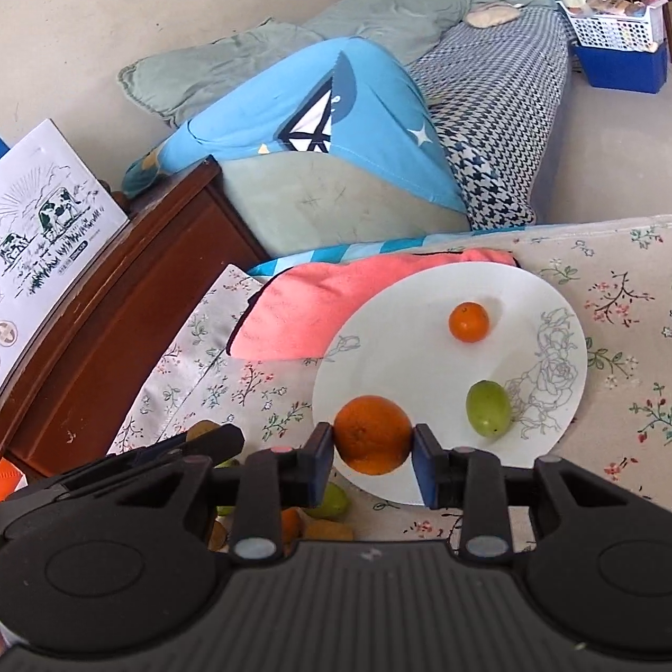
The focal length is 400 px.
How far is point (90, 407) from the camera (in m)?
0.384
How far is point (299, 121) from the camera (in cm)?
37.2
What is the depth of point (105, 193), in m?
0.417
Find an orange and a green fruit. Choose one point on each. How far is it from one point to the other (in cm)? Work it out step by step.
Orange: pixel (373, 434), depth ≈ 13.3 cm
Green fruit: pixel (488, 408), depth ≈ 22.5 cm
Gap across the image ≈ 7.0 cm
Depth gap = 22.5 - 13.3 = 9.2 cm
Straight-line distance = sqrt(gap across the image^2 + depth gap^2) = sqrt(7.0^2 + 9.2^2) = 11.6 cm
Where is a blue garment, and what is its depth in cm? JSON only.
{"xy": [323, 117], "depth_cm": 35.8}
